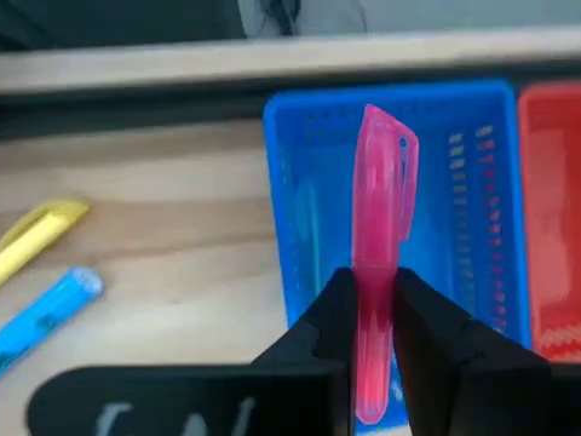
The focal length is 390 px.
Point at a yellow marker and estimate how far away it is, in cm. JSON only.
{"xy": [45, 223], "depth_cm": 19.3}
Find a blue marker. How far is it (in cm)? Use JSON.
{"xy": [78, 288], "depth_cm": 19.2}
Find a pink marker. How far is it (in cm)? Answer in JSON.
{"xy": [387, 162], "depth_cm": 9.7}
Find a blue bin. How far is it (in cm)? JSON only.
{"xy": [462, 250], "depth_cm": 22.9}
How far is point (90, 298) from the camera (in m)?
0.20
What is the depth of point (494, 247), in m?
0.20
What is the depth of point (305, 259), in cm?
21.2
